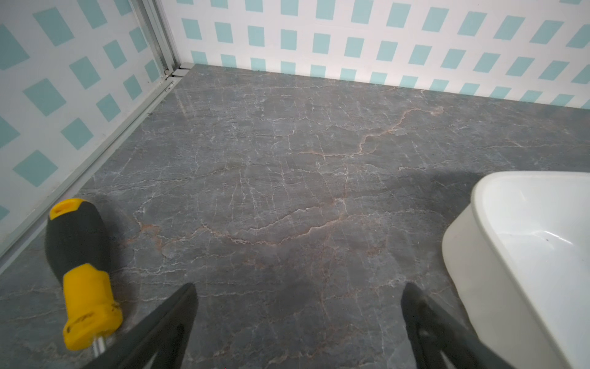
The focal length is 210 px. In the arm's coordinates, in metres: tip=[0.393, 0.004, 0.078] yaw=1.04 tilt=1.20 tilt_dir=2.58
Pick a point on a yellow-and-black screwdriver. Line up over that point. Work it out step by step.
Yellow-and-black screwdriver: pixel (80, 255)
Where the gripper would land: (290, 323)
Gap right in the picture ~ -0.148 m
Gap up in the picture ~ 0.033 m
Picture right, in the arm's axes = (cos(yaw), sin(yaw)) = (cos(1.04), sin(1.04)) = (0.506, 0.862)
Picture up, in the arm's axes = (-sin(yaw), cos(yaw)) = (-0.862, 0.506)
Move = gap right * picture right + gap up * picture up = -0.148 * (0.506, 0.862) + 0.033 * (-0.862, 0.506) = (-0.103, -0.111) m
Target = tip + move = (0.393, 0.004) + (-0.103, -0.111) = (0.290, -0.107) m
Distance to move = sqrt((-0.103)**2 + (-0.111)**2) = 0.151 m
Lined up before moving (within 0.02 m)? 0.151 >= 0.02, so no
